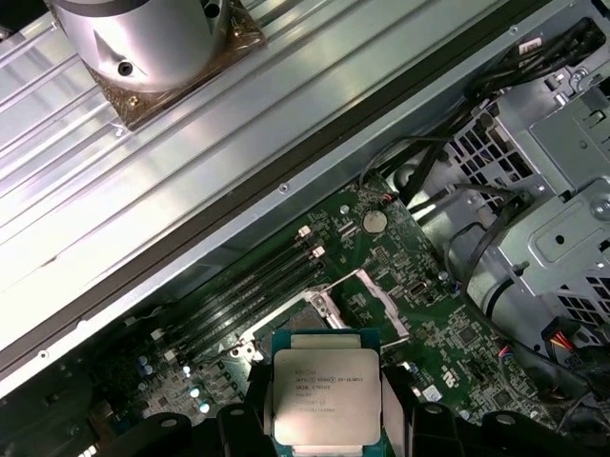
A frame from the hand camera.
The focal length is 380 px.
Quick check: how far is pixel <447, 228> from the cpu cover seen at <384, 300>? Report lengths in mm. Answer in a sentence.
Answer: The direct distance between pixel <447, 228> and the cpu cover seen at <384, 300> works out to 89 mm.
What's the range from the camera to the cpu cover seen at <384, 300>? Report lengths in mm. Answer in a sentence.
Answer: By my estimate, the cpu cover seen at <384, 300> is 315 mm from the camera.
please estimate depth for pixel <452, 45>
Report lengths in mm. Answer in a sentence.
Answer: The depth of pixel <452, 45> is 184 mm.
How far from pixel <49, 188> is pixel <452, 45>? Report lengths in mm. Answer in a sentence.
Answer: Taking depth into account, pixel <452, 45> and pixel <49, 188> are 371 mm apart.
Would pixel <390, 261> be more than 200 mm from the camera in this shot? True or false?
Answer: true
